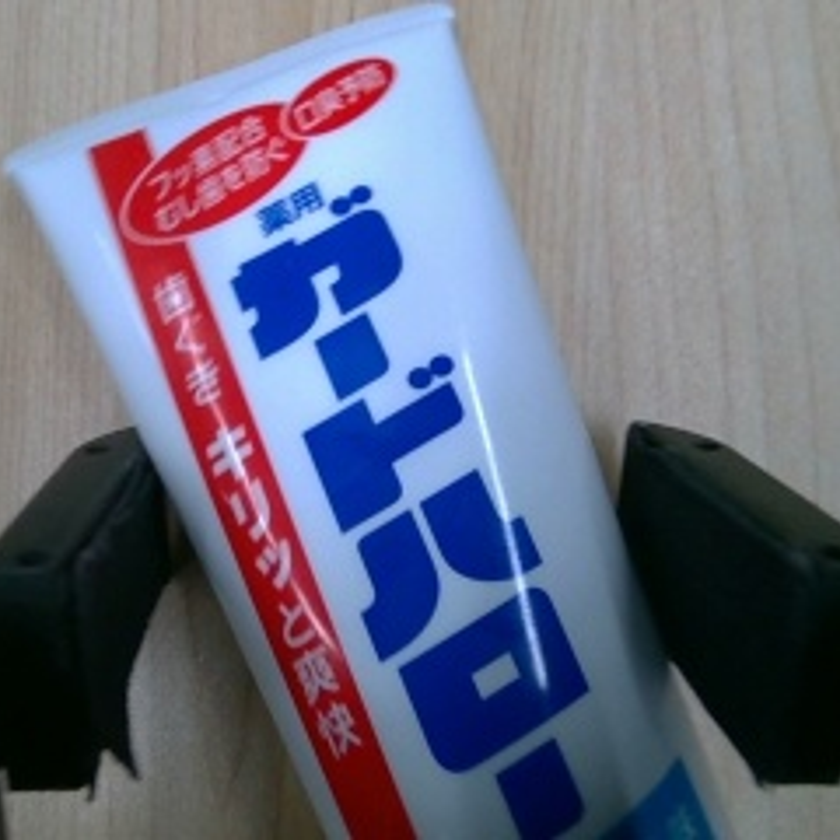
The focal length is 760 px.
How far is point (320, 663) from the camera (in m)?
0.075
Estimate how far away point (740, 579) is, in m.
0.070
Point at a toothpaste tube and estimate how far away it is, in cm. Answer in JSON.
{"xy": [274, 211], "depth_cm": 8.6}
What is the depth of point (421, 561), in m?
0.075
